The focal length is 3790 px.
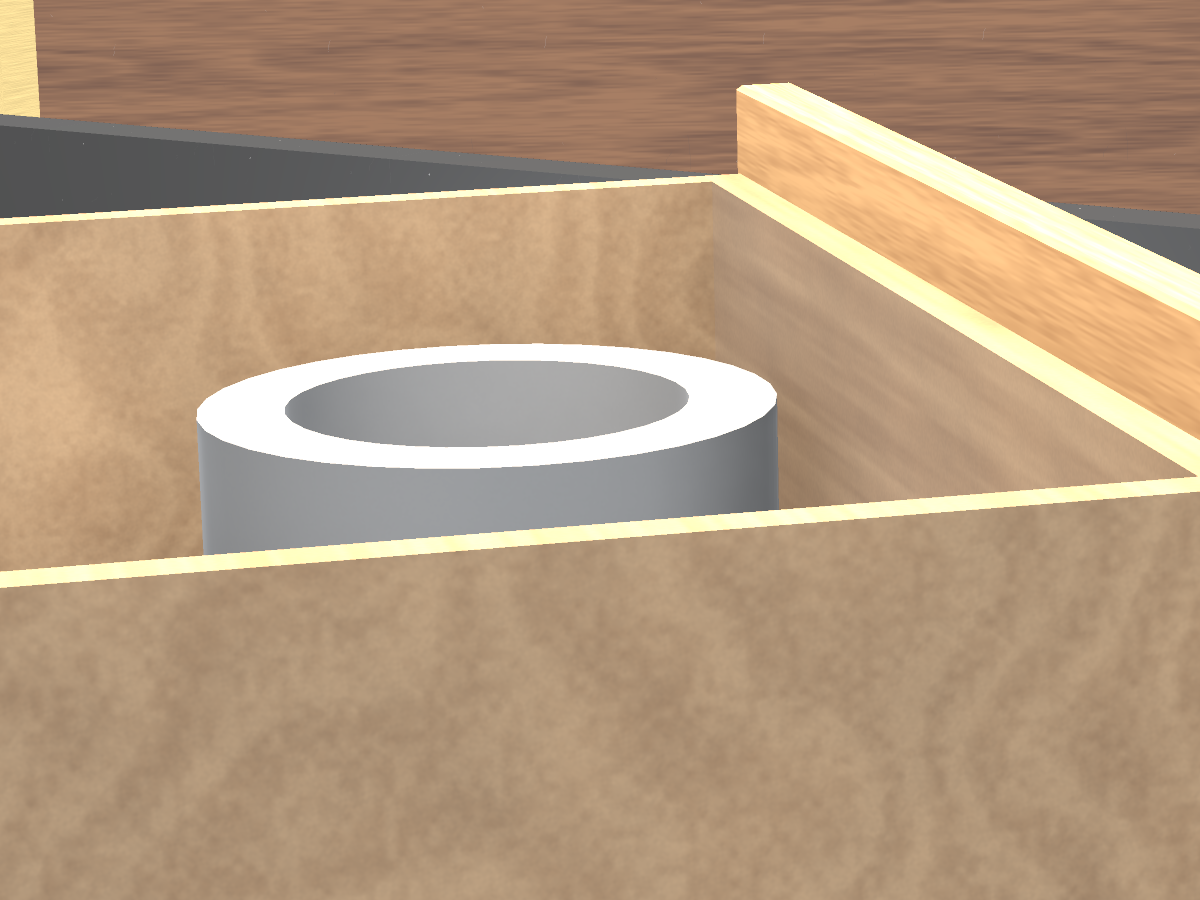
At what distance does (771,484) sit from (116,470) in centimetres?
14.1

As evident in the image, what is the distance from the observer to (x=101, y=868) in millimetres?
484

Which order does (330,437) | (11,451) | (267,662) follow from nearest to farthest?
(267,662) < (330,437) < (11,451)

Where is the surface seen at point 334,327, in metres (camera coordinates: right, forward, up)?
(-0.053, 0.762, 0.025)

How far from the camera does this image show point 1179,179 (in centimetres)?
386.2

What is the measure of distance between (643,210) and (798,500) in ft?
0.264

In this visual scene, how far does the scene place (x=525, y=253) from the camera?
767 mm

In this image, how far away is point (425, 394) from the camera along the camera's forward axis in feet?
2.452

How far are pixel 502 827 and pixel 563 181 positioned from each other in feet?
2.074

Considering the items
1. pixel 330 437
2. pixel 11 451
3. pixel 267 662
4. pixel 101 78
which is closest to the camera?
pixel 267 662

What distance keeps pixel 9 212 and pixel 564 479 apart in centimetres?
62.5

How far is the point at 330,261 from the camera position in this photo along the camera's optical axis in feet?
2.491

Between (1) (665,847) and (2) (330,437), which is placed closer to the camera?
(1) (665,847)

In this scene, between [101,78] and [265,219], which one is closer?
[265,219]

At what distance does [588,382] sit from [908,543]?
0.251 meters

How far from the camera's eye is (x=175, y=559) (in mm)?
485

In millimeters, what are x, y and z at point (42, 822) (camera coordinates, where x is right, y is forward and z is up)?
(-71, 481, -47)

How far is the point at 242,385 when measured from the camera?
2.399 ft

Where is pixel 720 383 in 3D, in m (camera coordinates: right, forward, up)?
(0.023, 0.721, 0.013)

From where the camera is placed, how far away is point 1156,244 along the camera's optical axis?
3.286ft

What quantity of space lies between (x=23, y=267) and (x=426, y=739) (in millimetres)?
282

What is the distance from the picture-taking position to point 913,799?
506 millimetres
